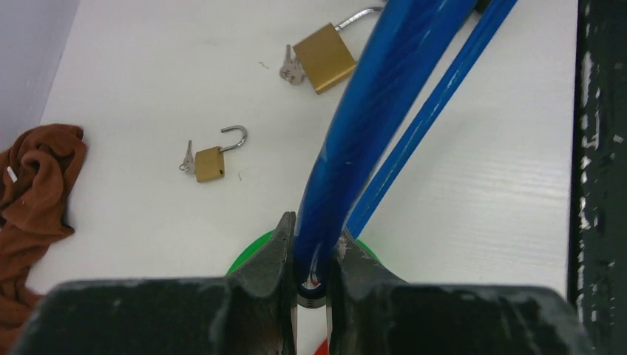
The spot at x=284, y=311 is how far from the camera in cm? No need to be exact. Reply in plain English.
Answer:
The camera depth at the spot at x=284, y=311 is 7 centimeters.
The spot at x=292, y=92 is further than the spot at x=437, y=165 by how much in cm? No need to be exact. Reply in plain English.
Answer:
Compared with the spot at x=437, y=165, the spot at x=292, y=92 is farther from the lens by 7 centimeters.
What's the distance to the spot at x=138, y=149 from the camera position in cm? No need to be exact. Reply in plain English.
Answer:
The camera is separated from the spot at x=138, y=149 by 42 centimeters.
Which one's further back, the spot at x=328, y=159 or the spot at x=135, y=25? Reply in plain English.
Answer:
Comparing the spot at x=328, y=159 with the spot at x=135, y=25, the object at greater depth is the spot at x=135, y=25.
